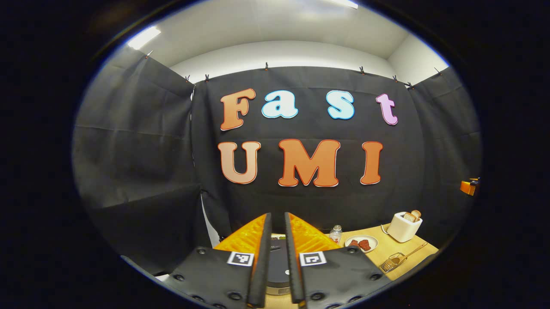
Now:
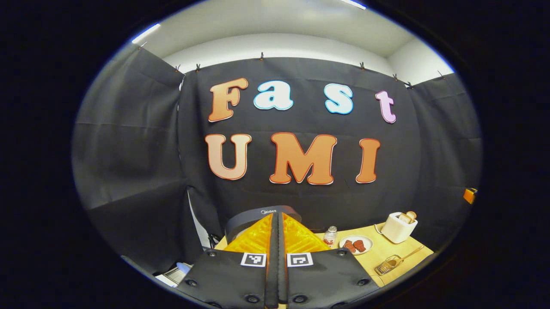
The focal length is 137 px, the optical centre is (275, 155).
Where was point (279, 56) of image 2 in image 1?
[283, 66]
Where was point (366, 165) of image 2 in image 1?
[370, 166]
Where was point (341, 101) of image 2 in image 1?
[343, 107]
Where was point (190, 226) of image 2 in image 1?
[202, 229]
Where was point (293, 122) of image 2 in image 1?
[298, 129]
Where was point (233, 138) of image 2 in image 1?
[243, 145]
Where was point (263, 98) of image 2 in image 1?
[270, 108]
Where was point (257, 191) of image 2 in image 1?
[267, 194]
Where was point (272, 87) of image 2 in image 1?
[278, 97]
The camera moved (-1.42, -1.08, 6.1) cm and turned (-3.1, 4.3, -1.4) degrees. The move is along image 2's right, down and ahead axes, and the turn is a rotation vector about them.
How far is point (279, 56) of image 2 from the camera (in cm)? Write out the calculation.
Match in image 1: (283, 66)
Lens distortion: too large to triangulate
Estimated depth ≈ 76.1 cm
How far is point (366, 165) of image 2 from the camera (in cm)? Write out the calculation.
Match in image 1: (370, 166)
Lens distortion: too large to triangulate
Estimated depth ≈ 70.4 cm
